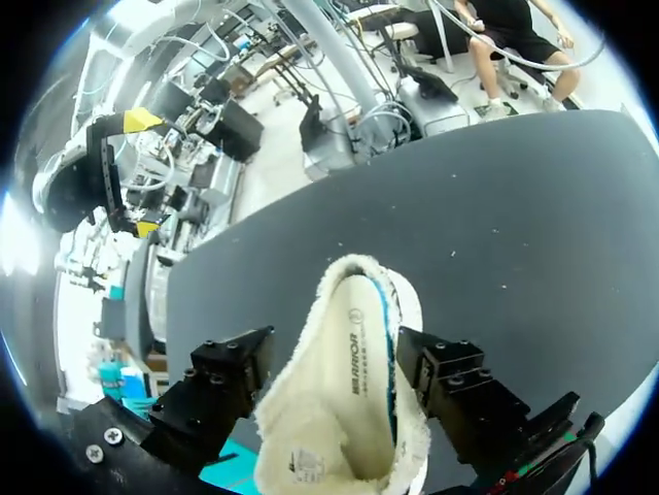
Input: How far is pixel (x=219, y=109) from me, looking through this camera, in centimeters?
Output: 148.5 centimeters.
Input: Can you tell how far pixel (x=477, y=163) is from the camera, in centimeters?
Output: 17.0 centimeters.
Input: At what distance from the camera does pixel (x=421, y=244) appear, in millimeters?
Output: 182 millimeters.
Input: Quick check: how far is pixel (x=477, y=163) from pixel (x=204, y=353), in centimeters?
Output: 25.1 centimeters.
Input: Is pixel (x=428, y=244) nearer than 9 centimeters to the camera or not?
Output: No.
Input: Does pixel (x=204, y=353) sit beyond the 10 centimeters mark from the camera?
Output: No.
